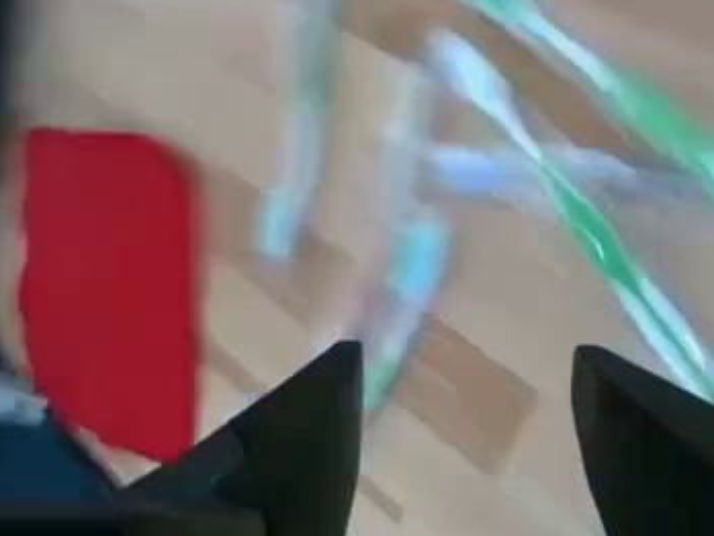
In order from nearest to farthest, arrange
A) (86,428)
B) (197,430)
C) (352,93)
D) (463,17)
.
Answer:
1. (463,17)
2. (352,93)
3. (197,430)
4. (86,428)

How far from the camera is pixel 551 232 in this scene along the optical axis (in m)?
0.242

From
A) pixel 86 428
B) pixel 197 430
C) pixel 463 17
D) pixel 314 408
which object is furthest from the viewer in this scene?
pixel 86 428

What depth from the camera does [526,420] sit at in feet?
0.851

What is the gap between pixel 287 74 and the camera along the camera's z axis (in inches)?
12.21

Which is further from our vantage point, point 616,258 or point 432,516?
point 432,516

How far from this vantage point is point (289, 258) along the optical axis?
1.068 feet

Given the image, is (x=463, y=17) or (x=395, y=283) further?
(x=395, y=283)

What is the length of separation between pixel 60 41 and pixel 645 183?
36.2 cm

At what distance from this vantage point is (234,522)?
0.165 ft

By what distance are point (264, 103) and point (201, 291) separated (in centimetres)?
11.1

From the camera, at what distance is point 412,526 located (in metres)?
0.302

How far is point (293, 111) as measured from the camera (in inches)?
12.23

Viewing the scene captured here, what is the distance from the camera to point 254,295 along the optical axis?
0.344 metres

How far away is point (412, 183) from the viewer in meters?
0.276

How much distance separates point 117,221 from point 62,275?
0.075 m

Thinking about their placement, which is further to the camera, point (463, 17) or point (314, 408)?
point (463, 17)

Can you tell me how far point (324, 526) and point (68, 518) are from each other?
0.154 ft

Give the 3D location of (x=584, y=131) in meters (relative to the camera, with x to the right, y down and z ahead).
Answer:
(0.081, -0.048, 0.229)

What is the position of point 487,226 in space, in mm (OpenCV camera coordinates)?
(52, -17, 258)

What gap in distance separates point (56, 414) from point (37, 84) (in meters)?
0.224

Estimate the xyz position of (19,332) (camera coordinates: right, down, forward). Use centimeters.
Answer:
(-24.4, 4.6, 49.9)

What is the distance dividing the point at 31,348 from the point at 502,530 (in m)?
0.364
